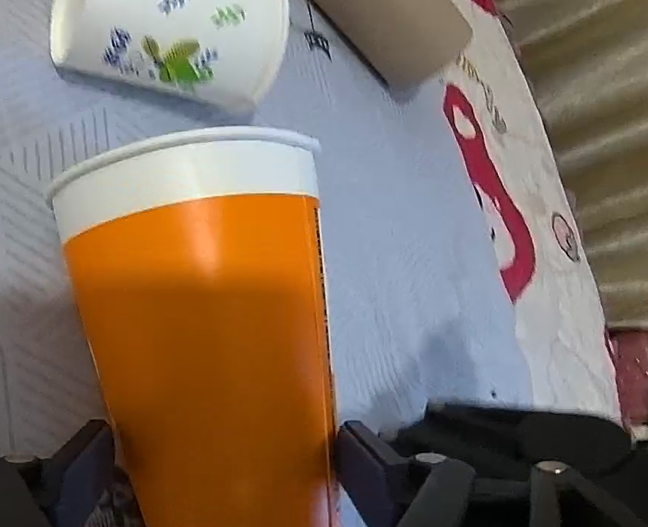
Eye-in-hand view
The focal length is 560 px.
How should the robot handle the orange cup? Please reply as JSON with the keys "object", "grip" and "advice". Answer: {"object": "orange cup", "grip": "gentle", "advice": "Hold it lightly by the sides so the thin wall doesn't get crushed, and lift slowly."}
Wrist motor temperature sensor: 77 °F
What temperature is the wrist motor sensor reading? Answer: 77 °F
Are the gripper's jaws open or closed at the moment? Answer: The jaws are open, with one on each side of the orange cup.
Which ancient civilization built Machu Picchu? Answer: The Inca
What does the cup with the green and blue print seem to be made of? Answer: It looks like it's made of paper.
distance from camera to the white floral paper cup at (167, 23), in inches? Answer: Somewhere near 7.1 in.
